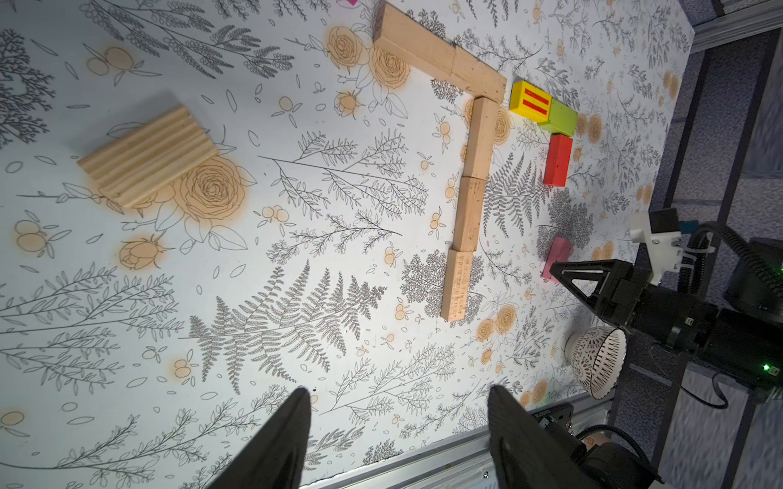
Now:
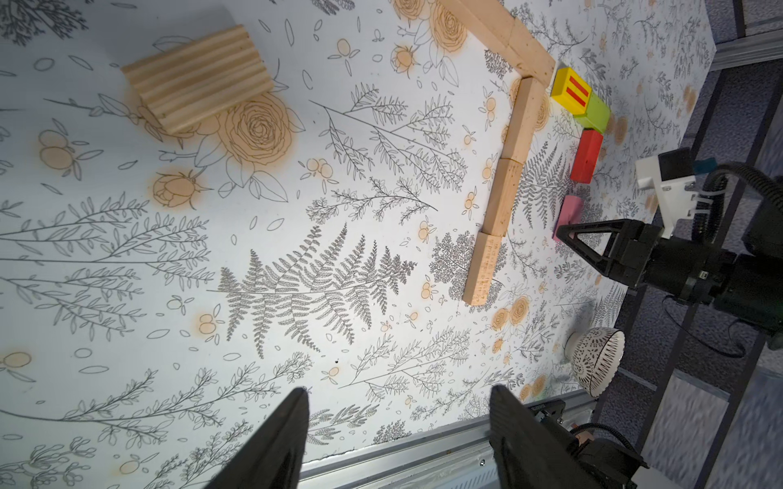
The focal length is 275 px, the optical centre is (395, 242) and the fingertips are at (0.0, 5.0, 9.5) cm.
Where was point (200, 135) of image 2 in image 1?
[157, 203]
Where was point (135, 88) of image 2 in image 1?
[91, 175]
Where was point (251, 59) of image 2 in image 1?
[194, 132]
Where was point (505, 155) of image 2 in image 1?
[466, 174]
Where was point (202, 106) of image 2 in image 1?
[154, 180]
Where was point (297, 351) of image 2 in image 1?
[273, 383]
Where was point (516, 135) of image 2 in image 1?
[474, 154]
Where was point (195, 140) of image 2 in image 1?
[153, 208]
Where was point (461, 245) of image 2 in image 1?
[431, 264]
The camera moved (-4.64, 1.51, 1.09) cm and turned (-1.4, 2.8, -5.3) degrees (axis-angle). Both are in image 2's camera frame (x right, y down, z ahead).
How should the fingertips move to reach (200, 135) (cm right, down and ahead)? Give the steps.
Same point in image 1: (157, 203)
Lens distortion: small
With the camera's turn undone = (157, 203) rotated by (1.4, -2.8, 5.3) degrees = (136, 171)
Shift in x = 136 - 200 = -64 px
Pixels from centre = 136 - 395 = -259 px
Depth = (focal length · move right - pixels from centre · move ahead) / shift = (275 · (-4.64) - (-259) · 1.09) / (-64) = (-1276 - (-282.31)) / (-64) = -993.69 / (-64) = 15.5 cm
Right of the camera ≈ -11.0 cm
Down from the camera ≈ -5.7 cm
From the fingertips = (right, down, depth) - fingertips = (-11.0, -5.7, 15.5) - (0.0, 5.0, 9.5) = (-11.0, -10.7, 6.0) cm
Would the fingertips close on that exact spot? no
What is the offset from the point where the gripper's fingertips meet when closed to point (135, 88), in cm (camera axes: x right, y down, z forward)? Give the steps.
Same point in image 1: (91, 175)
Lens distortion: small
With the camera's turn undone = (91, 175) rotated by (1.4, -2.8, 5.3) degrees = (65, 133)
Shift in x = 65 - 135 = -70 px
Pixels from centre = 65 - 395 = -330 px
Depth = (focal length · move right - pixels from centre · move ahead) / shift = (275 · (-4.64) - (-330) · 1.09) / (-70) = (-1276 - (-359.7)) / (-70) = -916.3 / (-70) = 13.1 cm
Right of the camera ≈ -12.5 cm
Down from the camera ≈ -6.9 cm
From the fingertips = (right, down, depth) - fingertips = (-12.5, -6.9, 13.1) - (0.0, 5.0, 9.5) = (-12.5, -11.9, 3.6) cm
Would the fingertips close on that exact spot? no
